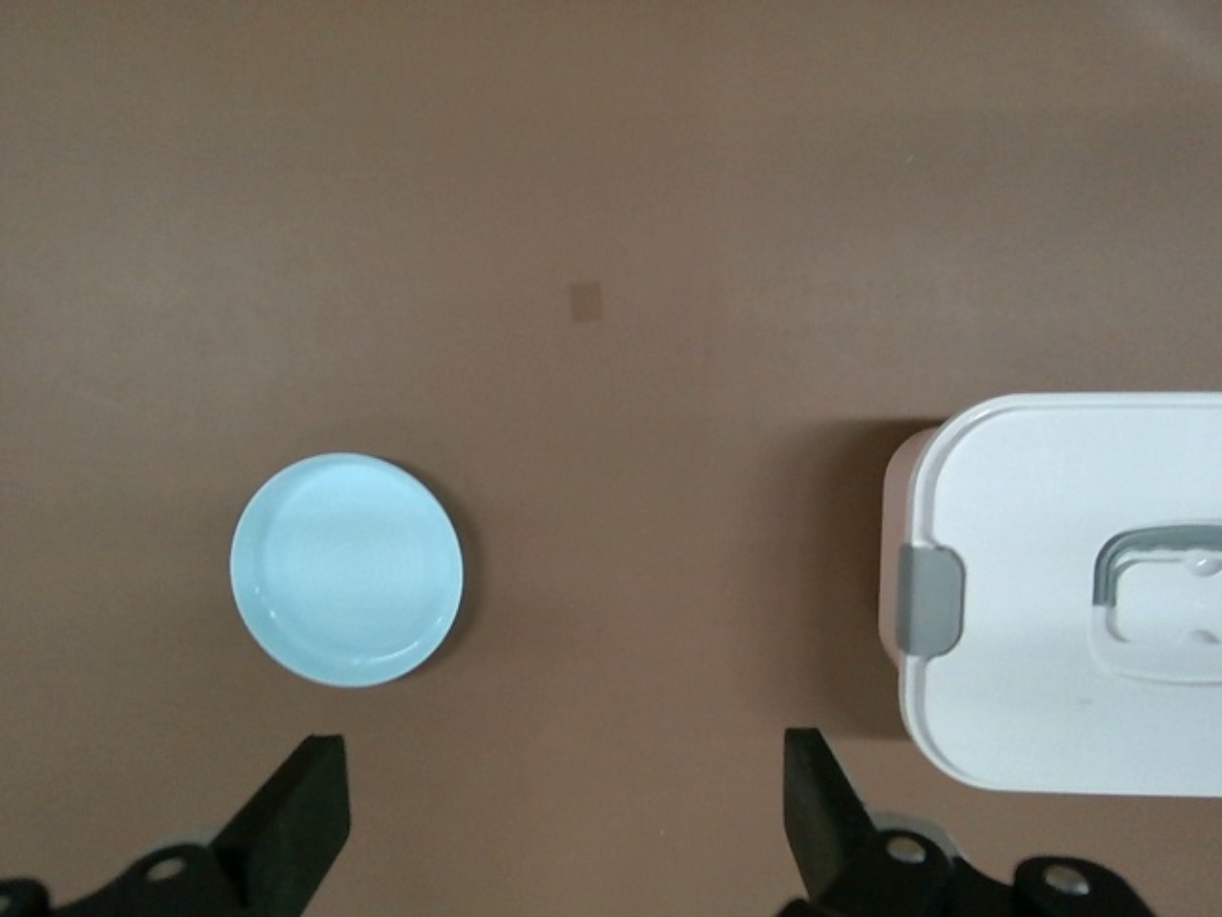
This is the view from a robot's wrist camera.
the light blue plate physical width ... 18.5 centimetres.
